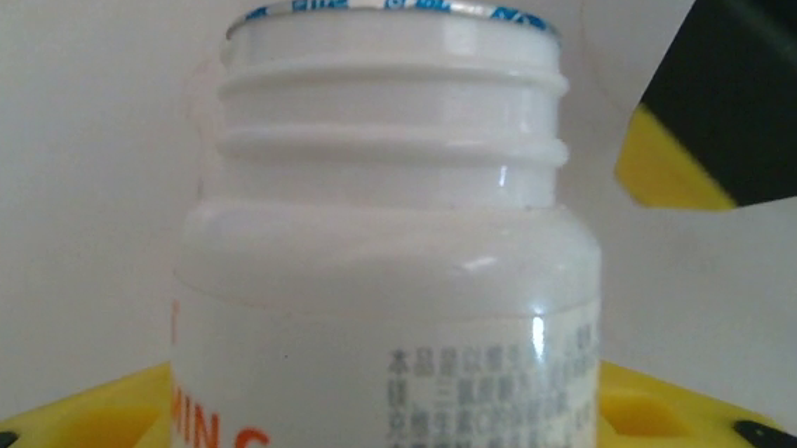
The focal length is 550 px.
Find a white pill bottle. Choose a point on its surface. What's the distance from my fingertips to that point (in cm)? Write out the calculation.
Where the fingertips would meet: at (370, 369), depth ≈ 9.4 cm
White pill bottle: at (386, 304), depth ≈ 4.6 cm
Ahead = object depth - fingertip depth = 4.6 - 9.4 = -4.8 cm
Right of the fingertips ≈ 0.1 cm
Down from the fingertips ≈ -2.3 cm
Distance = √(ahead² + right² + down²) = √((-4.8)² + 0.1² + (-2.3)²) = 5.3 cm
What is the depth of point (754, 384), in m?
0.238
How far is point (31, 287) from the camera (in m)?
0.265
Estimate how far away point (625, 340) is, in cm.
25.1
